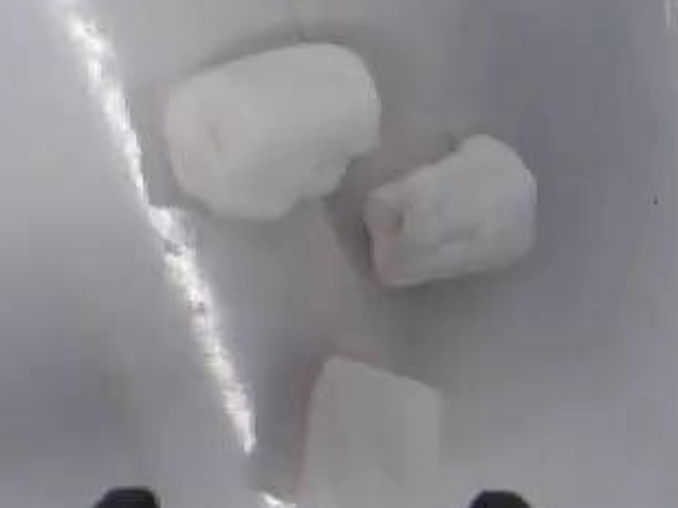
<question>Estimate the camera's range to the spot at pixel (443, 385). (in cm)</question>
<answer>18.7 centimeters or so.</answer>
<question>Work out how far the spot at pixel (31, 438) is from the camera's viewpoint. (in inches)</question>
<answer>I'd estimate 5.8 inches.</answer>
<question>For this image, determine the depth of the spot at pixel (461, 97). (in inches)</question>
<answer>Roughly 7.2 inches.</answer>
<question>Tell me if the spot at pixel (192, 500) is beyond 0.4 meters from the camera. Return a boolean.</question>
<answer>False</answer>
